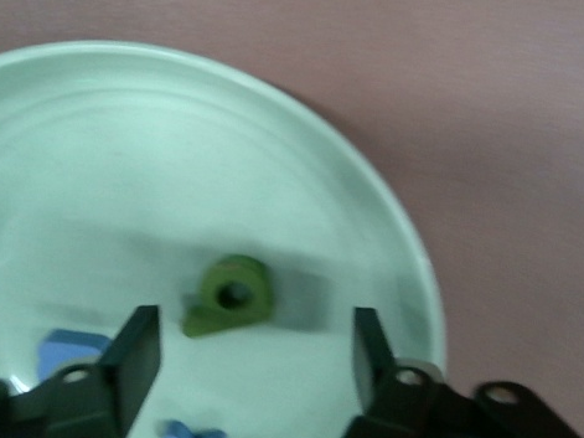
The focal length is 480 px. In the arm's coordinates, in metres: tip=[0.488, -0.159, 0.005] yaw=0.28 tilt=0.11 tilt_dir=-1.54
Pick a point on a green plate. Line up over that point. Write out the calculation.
Green plate: pixel (71, 180)
Going straight down, the gripper lands at: (257, 331)
Gap right in the picture ≈ -0.062 m
Gap up in the picture ≈ 0.056 m
Picture right, in the arm's axes = (cos(yaw), sin(yaw)) = (cos(0.28), sin(0.28)) = (0.961, 0.276)
Picture up, in the arm's axes = (-sin(yaw), cos(yaw)) = (-0.276, 0.961)
Move = gap right × picture right + gap up × picture up = -0.062 × (0.961, 0.276) + 0.056 × (-0.276, 0.961) = (-0.075, 0.037) m
Goal = tip + move = (0.488, -0.159) + (-0.075, 0.037) = (0.413, -0.122) m
Distance to move = √((-0.075)² + 0.037²) = 0.084 m
Lined up before moving (within 0.02 m)? 0.084 ≥ 0.02, so no
